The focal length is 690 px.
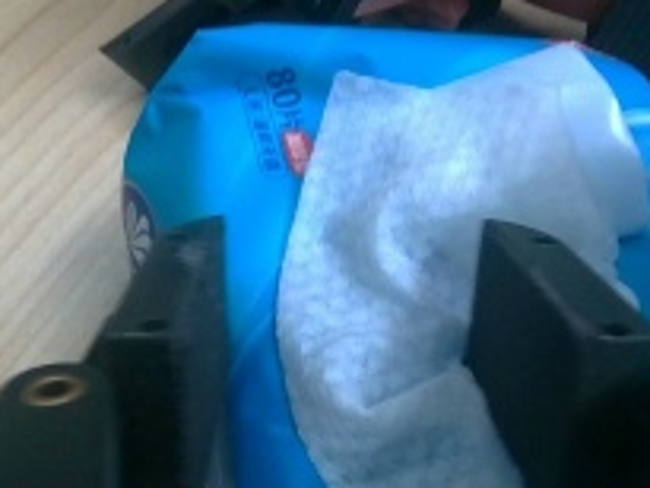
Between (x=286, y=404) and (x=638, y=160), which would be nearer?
(x=286, y=404)

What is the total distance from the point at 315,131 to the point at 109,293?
0.078m

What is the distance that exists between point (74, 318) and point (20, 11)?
4.79 inches

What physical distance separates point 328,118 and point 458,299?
0.165 ft

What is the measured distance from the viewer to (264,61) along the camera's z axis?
0.463ft

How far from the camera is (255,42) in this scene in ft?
0.465

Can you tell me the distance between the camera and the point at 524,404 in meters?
0.085

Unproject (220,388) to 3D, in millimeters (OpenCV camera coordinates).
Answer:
(-14, 20, 93)

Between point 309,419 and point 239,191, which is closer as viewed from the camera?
point 309,419

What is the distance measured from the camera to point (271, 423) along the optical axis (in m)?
0.091

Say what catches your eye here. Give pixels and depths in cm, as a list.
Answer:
- wet wipe (410, 302): 9.9 cm

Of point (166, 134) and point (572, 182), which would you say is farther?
point (166, 134)

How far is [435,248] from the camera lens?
0.105 m

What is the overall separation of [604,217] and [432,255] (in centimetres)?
3.7

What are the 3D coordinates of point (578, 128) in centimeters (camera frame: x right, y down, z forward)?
(4.7, -2.2, 13.1)

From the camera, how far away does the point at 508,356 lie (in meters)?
0.089

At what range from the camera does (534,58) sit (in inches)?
5.66

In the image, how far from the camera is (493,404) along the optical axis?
0.093 m
